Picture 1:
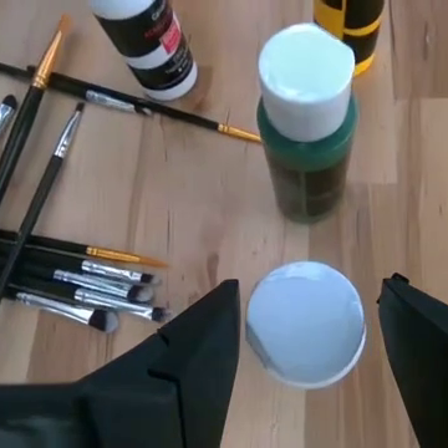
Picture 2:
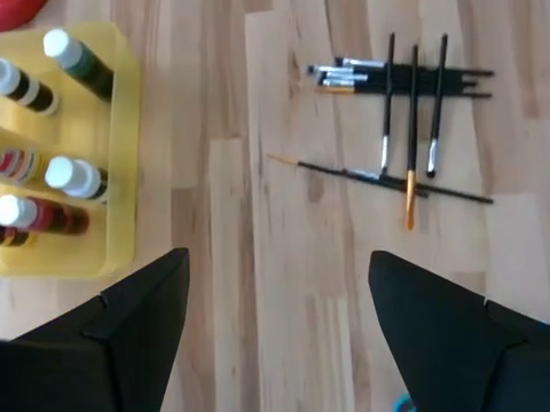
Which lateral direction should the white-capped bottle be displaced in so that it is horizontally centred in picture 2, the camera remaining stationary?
right

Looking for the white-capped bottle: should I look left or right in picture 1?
right

